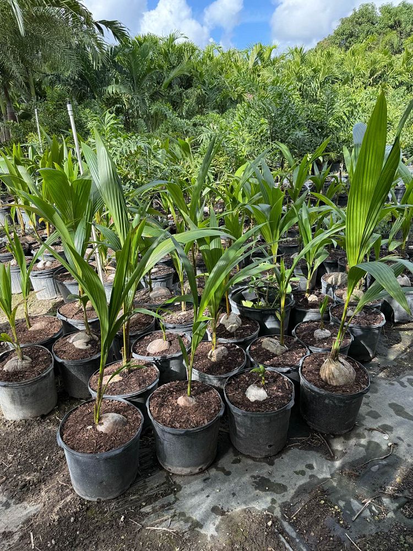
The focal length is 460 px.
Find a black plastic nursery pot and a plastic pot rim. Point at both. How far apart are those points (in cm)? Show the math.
Black plastic nursery pot: pixel (102, 466), depth ≈ 152.9 cm
Plastic pot rim: pixel (103, 453), depth ≈ 150.7 cm
Offset across the image ≈ 5.3 cm
Depth offset = 152.9 - 150.7 = 2.2 cm
Distance = √(offset across the image² + depth offset²) = √(5.3² + 2.2²) = 5.7 cm
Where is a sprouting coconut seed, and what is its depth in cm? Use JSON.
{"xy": [337, 372], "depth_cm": 181.5}
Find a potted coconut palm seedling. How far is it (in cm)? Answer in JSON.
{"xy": [107, 412], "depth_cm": 169.1}
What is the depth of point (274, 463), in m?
1.738
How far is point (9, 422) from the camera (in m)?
1.978
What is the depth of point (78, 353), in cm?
206.0
